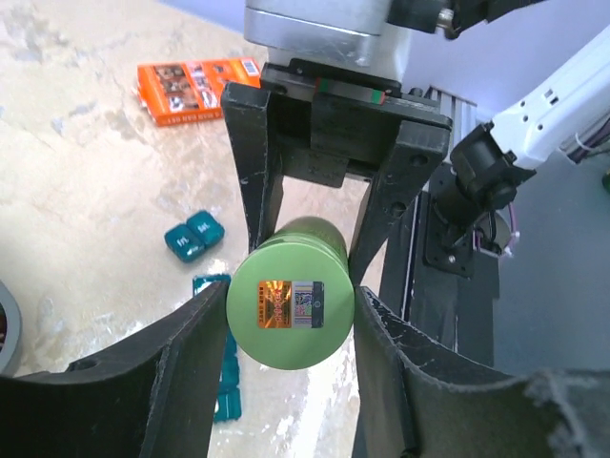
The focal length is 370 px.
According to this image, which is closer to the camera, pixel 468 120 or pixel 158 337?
pixel 158 337

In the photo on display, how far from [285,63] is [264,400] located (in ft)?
1.035

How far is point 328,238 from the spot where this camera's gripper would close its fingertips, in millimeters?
38

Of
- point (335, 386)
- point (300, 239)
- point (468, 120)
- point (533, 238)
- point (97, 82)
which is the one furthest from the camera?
point (468, 120)

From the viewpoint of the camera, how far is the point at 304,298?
0.460 feet

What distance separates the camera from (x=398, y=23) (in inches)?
4.31

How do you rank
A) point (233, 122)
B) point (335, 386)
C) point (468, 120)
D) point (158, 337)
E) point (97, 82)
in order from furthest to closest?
point (468, 120) > point (97, 82) > point (335, 386) > point (233, 122) > point (158, 337)

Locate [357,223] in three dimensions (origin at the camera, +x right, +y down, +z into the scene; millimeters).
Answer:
(27, -5, 214)

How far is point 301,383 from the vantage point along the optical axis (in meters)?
0.383

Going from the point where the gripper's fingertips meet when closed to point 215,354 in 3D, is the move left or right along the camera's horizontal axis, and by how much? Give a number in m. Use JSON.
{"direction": "left", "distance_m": 0.023}

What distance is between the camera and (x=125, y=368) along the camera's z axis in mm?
70

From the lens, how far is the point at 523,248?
0.551 meters

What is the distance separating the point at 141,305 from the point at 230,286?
0.288 meters

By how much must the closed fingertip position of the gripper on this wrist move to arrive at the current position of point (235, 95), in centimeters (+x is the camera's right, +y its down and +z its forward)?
(-2.3, -8.2, 0.7)

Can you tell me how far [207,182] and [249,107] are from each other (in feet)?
1.116

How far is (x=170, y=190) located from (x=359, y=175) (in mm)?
306

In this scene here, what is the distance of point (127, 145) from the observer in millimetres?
477

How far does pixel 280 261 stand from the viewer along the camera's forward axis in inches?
5.46

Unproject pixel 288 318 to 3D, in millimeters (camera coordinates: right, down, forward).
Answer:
(-9, 33, 141)

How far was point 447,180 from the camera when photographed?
568mm

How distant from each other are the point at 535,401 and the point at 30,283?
447 millimetres

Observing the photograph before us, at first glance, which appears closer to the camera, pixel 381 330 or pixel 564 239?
pixel 381 330

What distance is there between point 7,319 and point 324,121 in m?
0.297

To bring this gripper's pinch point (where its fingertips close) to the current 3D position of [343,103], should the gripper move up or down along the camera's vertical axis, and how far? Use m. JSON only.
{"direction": "up", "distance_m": 0.079}

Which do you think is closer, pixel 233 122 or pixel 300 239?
pixel 300 239

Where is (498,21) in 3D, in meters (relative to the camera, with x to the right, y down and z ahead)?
(0.304, -0.341, 0.595)

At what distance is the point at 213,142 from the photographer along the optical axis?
1.690ft
